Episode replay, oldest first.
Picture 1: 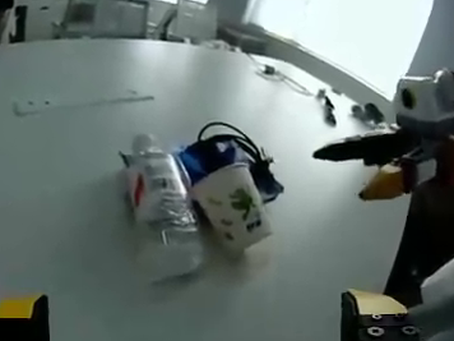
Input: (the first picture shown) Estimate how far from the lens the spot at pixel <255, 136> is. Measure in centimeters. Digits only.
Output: 57.4
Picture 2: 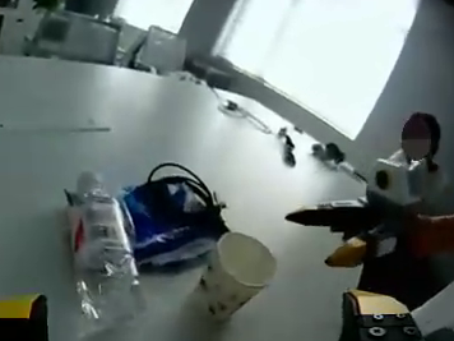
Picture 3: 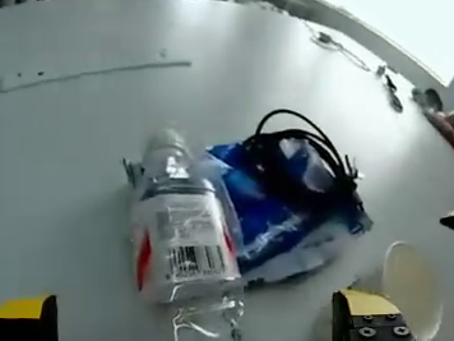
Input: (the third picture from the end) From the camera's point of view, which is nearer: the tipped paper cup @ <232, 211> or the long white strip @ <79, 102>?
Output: tipped paper cup
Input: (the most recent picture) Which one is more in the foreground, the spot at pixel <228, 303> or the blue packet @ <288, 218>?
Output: spot at pixel <228, 303>
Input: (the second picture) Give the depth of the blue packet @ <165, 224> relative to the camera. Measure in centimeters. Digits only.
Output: 32.7
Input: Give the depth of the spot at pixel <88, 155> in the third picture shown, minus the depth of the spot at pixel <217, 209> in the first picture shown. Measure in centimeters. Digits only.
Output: -4.7
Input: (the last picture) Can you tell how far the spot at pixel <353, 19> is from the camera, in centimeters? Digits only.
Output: 186.4
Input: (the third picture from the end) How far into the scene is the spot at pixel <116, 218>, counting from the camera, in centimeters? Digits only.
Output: 27.2
